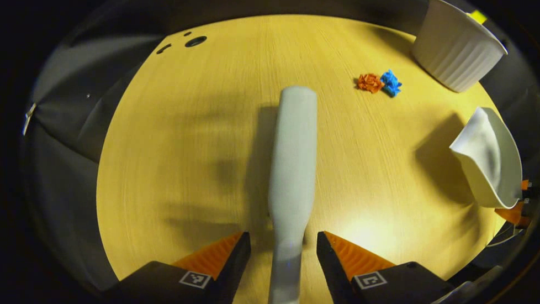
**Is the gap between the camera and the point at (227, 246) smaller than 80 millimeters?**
Nope.

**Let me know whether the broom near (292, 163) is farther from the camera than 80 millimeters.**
Yep.

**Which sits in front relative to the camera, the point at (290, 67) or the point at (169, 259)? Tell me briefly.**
The point at (169, 259), I think.

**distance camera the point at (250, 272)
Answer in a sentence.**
It's 135 millimeters away.

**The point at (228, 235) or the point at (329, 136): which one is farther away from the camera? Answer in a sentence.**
The point at (329, 136) lies farther out.

